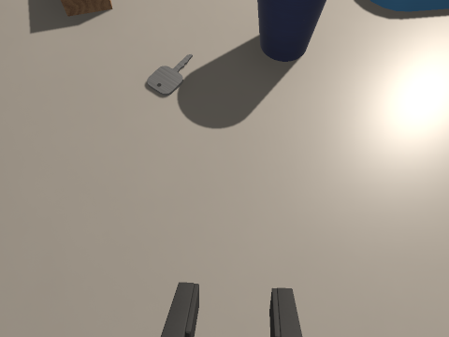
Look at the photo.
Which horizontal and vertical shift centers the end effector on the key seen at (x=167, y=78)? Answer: 2.8 in to the left and 1.0 in up to line up with the key seen at (x=167, y=78).
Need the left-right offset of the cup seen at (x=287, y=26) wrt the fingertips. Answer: Approximately 1.4 in to the right.
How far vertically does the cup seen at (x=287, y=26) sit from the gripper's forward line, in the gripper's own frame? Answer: Should be 2.8 in up.
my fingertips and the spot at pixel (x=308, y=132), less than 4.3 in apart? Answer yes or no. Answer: No.
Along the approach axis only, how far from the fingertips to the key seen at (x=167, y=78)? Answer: The key seen at (x=167, y=78) is 9.8 in ahead.
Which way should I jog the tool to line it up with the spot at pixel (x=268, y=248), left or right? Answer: Hmm, right.
